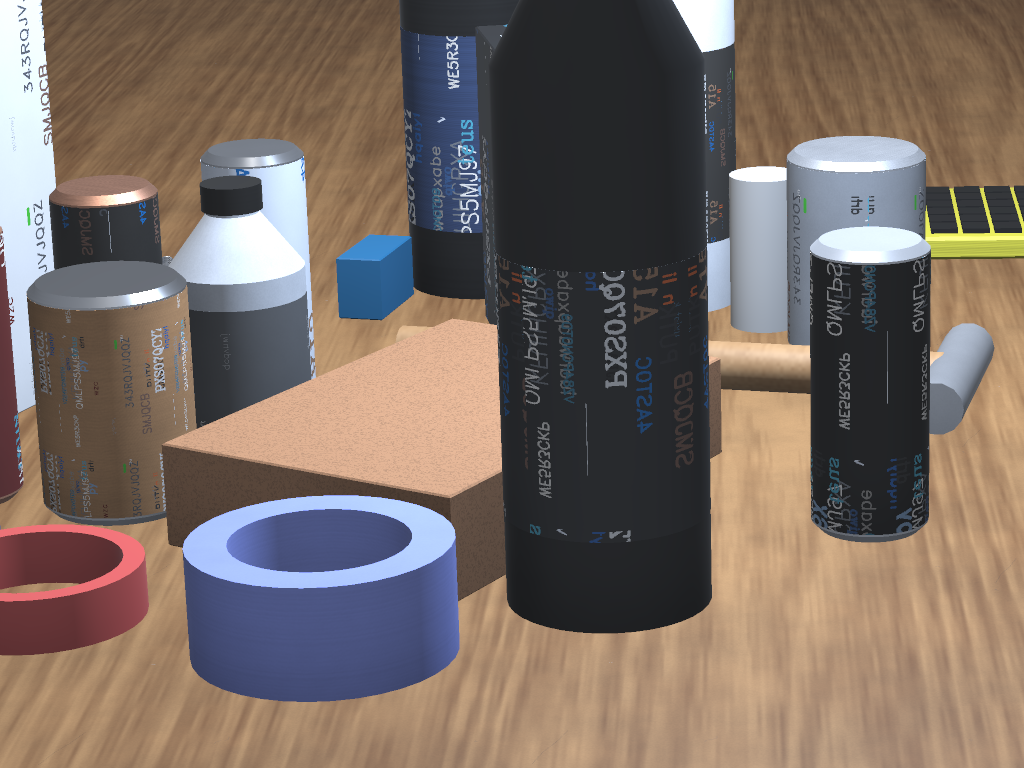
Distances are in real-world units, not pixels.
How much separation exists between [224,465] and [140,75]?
117.1 centimetres

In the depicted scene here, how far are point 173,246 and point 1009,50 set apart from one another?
0.836m

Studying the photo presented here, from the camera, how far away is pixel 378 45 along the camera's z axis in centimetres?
256.1

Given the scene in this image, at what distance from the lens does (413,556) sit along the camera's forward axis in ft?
3.980

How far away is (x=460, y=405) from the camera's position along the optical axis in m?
1.403

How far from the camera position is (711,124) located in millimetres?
1696

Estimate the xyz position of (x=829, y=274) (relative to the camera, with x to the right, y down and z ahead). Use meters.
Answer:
(0.138, -0.048, 1.320)

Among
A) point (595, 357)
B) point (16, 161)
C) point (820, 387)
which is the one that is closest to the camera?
point (595, 357)

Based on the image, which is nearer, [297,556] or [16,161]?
[297,556]

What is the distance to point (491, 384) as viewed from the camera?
1.434 meters

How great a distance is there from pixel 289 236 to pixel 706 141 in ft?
0.900

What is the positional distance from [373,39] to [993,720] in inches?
59.98

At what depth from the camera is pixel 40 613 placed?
4.100 ft

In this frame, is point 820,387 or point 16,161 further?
point 16,161

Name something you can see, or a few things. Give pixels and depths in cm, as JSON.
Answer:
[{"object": "can", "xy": [870, 383], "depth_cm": 132.5}, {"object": "cylinder", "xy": [758, 249], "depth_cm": 166.7}]

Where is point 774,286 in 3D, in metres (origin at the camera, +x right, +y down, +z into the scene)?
(0.145, -0.054, 1.673)

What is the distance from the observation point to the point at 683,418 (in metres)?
1.243

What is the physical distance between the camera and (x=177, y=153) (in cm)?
217.7
